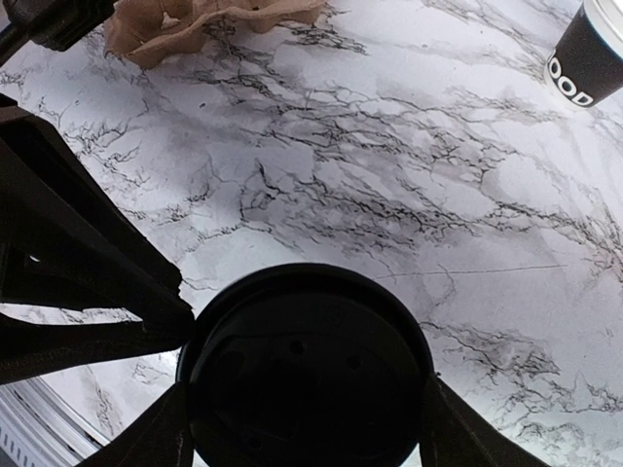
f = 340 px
With pixel x increasing to the right, is the cup at (576, 70)'s x-coordinate minus the image centre's x negative or positive?

positive

To back off from the cup at (576, 70), should the gripper head right or left in the camera's view?

left

